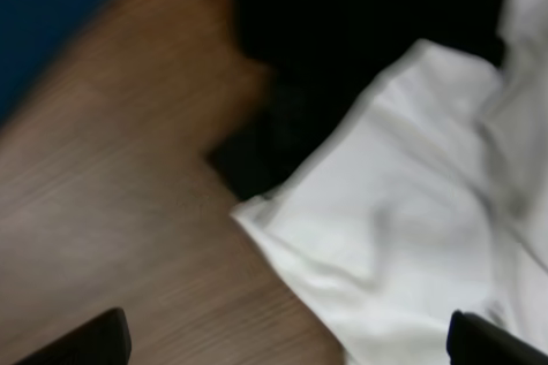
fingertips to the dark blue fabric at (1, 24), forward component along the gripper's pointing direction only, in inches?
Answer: 4.9
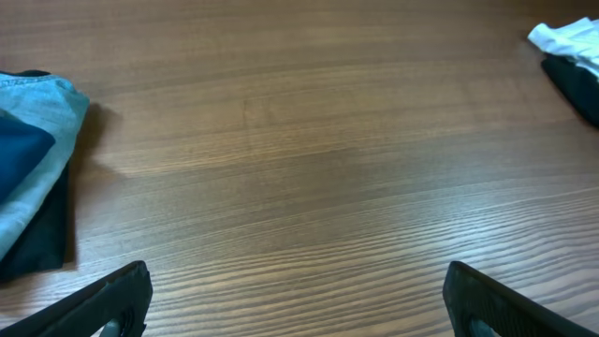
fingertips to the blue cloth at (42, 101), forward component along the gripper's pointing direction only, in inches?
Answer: 10.1
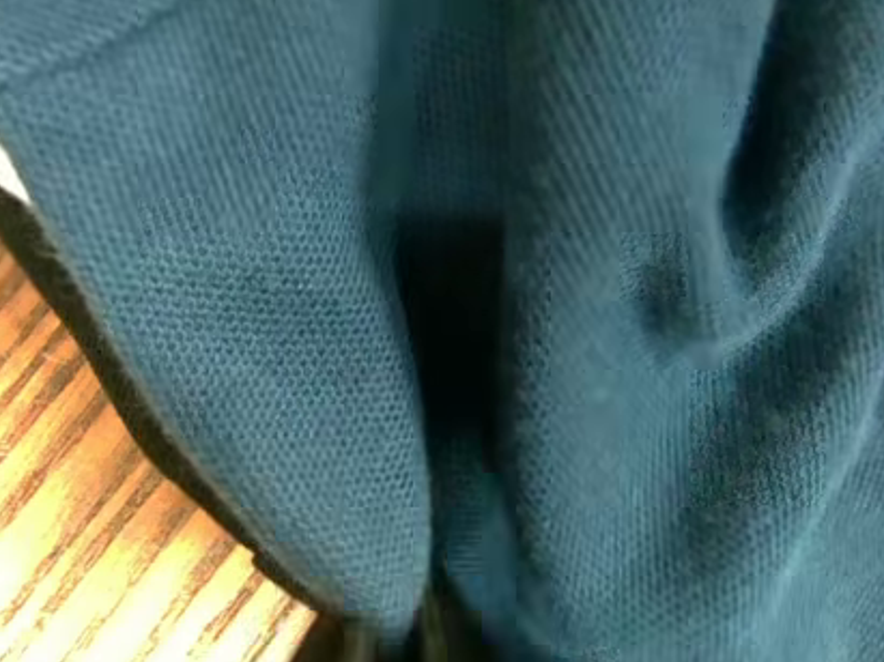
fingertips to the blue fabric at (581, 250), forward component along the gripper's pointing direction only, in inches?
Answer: 0.2
